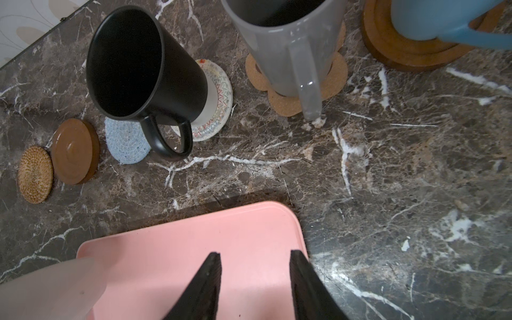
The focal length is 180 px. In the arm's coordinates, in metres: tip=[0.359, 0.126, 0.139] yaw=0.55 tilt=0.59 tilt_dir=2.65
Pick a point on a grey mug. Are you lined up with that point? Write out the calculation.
Grey mug: pixel (283, 41)
Spot straight below the gripper: (286, 210)
Gap right in the image ≈ 0.014 m
Gap up in the image ≈ 0.116 m
Image right, in the arm's axes = (cos(yaw), sin(yaw)) = (cos(0.55), sin(0.55)) = (0.853, 0.523)
Image up, in the arm's axes = (-sin(yaw), cos(yaw)) = (-0.523, 0.853)
Move = gap right × image right + gap up × image up = 0.014 × (0.853, 0.523) + 0.116 × (-0.523, 0.853) = (-0.049, 0.106) m
Goal = tip + move = (0.359, 0.126) + (-0.049, 0.106) = (0.310, 0.232) m
Distance to move = √((-0.049)² + 0.106²) = 0.117 m
Lined up (within 0.02 m)? 0.117 ≥ 0.02, so no
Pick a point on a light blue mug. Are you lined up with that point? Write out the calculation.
Light blue mug: pixel (432, 19)
Spot straight below the gripper: (286, 210)
Gap right in the image ≈ 0.122 m
Gap up in the image ≈ 0.156 m
Image right, in the arm's axes = (cos(yaw), sin(yaw)) = (cos(0.55), sin(0.55)) = (0.853, 0.523)
Image up, in the arm's axes = (-sin(yaw), cos(yaw)) = (-0.523, 0.853)
Move = gap right × image right + gap up × image up = 0.122 × (0.853, 0.523) + 0.156 × (-0.523, 0.853) = (0.022, 0.197) m
Goal = tip + move = (0.359, 0.126) + (0.022, 0.197) = (0.381, 0.323) m
Distance to move = √(0.022² + 0.197²) = 0.198 m
Lined up (within 0.02 m)? 0.198 ≥ 0.02, so no
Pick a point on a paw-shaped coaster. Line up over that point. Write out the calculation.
Paw-shaped coaster: pixel (285, 102)
Spot straight below the gripper: (286, 210)
Gap right in the image ≈ -0.001 m
Gap up in the image ≈ 0.117 m
Image right, in the arm's axes = (cos(yaw), sin(yaw)) = (cos(0.55), sin(0.55)) = (0.853, 0.523)
Image up, in the arm's axes = (-sin(yaw), cos(yaw)) = (-0.523, 0.853)
Move = gap right × image right + gap up × image up = -0.001 × (0.853, 0.523) + 0.117 × (-0.523, 0.853) = (-0.062, 0.099) m
Goal = tip + move = (0.359, 0.126) + (-0.062, 0.099) = (0.297, 0.225) m
Distance to move = √((-0.062)² + 0.099²) = 0.117 m
Lined up already (within 0.02 m)? 0.117 ≥ 0.02, so no
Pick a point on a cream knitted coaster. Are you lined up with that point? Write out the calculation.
Cream knitted coaster: pixel (219, 91)
Spot straight below the gripper: (286, 210)
Gap right in the image ≈ -0.088 m
Gap up in the image ≈ 0.138 m
Image right, in the arm's axes = (cos(yaw), sin(yaw)) = (cos(0.55), sin(0.55)) = (0.853, 0.523)
Image up, in the arm's axes = (-sin(yaw), cos(yaw)) = (-0.523, 0.853)
Move = gap right × image right + gap up × image up = -0.088 × (0.853, 0.523) + 0.138 × (-0.523, 0.853) = (-0.147, 0.072) m
Goal = tip + move = (0.359, 0.126) + (-0.147, 0.072) = (0.212, 0.198) m
Distance to move = √((-0.147)² + 0.072²) = 0.164 m
Lined up (within 0.02 m)? 0.164 ≥ 0.02, so no
